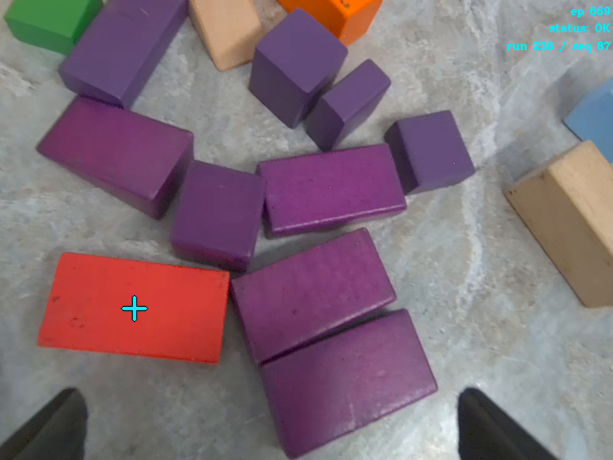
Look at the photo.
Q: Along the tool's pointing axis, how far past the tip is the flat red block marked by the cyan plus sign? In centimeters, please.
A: 4.5 cm
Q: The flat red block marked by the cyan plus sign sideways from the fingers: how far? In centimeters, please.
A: 4.9 cm left
